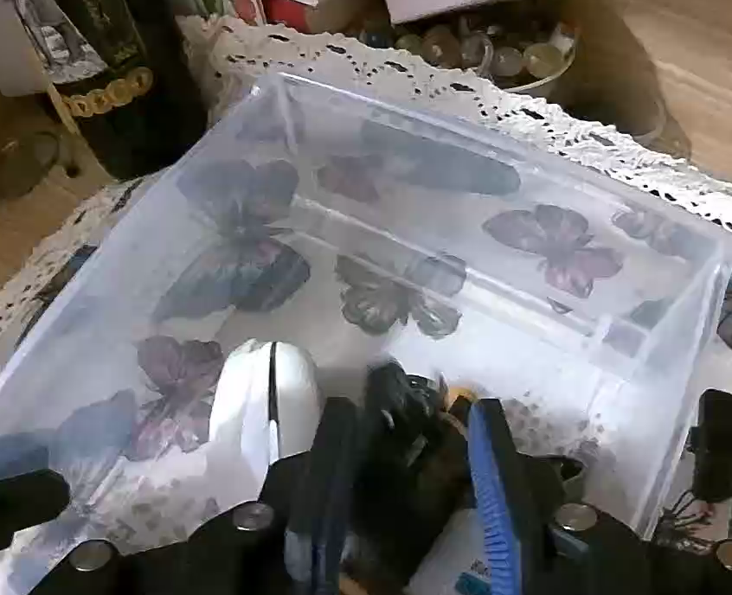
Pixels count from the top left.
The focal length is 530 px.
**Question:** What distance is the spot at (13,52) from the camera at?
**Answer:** About 28.4 centimeters.

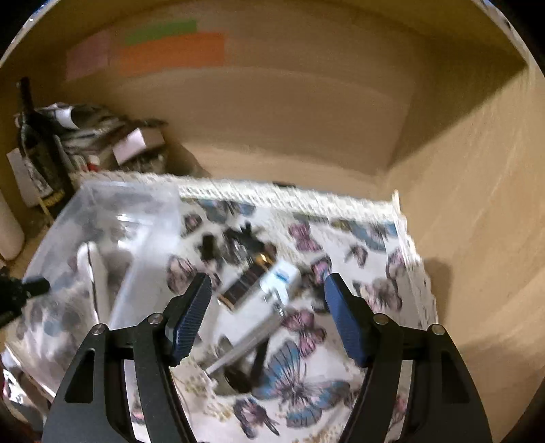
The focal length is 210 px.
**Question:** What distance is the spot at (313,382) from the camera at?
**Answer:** About 15.9 centimeters.

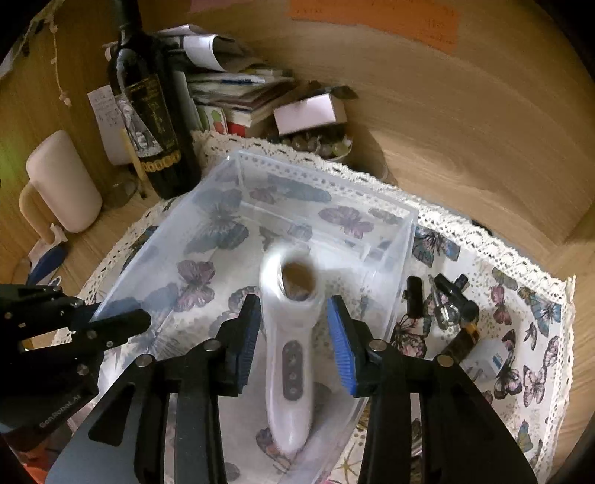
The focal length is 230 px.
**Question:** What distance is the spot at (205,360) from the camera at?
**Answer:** About 6.8 centimeters.

